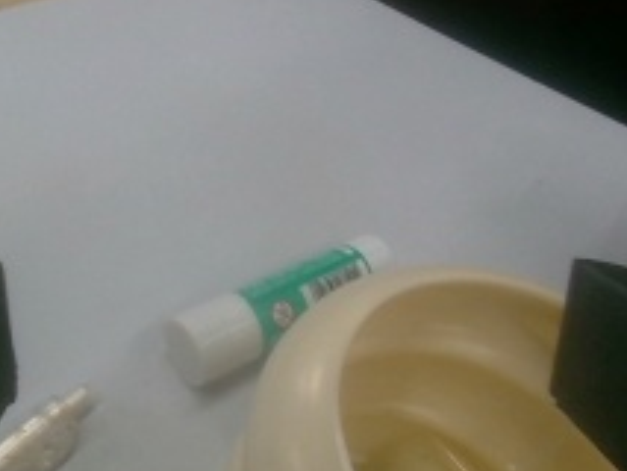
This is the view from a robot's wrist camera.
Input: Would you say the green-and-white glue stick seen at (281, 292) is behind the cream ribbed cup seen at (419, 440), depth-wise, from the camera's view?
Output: Yes.
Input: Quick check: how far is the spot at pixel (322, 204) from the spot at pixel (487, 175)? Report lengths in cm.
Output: 10.8 cm.
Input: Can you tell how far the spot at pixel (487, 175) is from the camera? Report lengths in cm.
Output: 37.0 cm.
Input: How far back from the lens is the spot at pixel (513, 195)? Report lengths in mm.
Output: 363 mm.
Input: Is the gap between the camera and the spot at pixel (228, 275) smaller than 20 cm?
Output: No.
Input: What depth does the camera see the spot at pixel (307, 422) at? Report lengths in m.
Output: 0.113 m.
